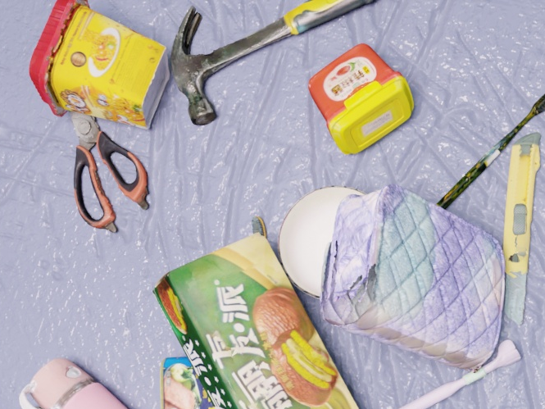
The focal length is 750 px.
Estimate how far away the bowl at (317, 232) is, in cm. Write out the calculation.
Edge pixels: (346, 187), (303, 291)
Real size ≈ 11.7 cm
Apparent size = √((346 - 303)² + (291 - 187)²) = 113 px
Depth = focal length × real size / apparent size = 750 × 11.7 / 113 = 77.7 cm
